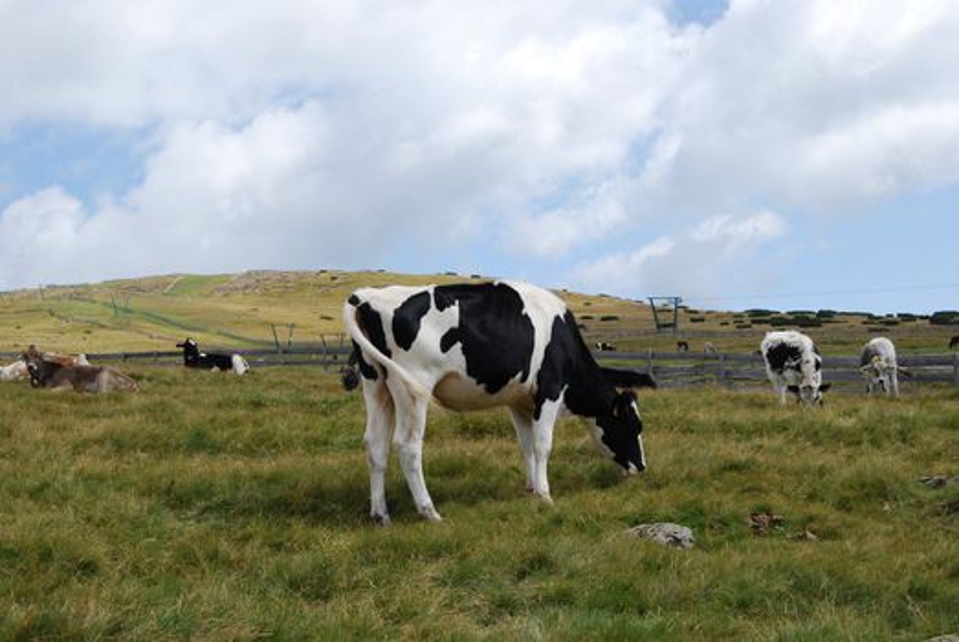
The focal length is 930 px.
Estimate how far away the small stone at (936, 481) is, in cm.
1001.6
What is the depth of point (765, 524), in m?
8.781
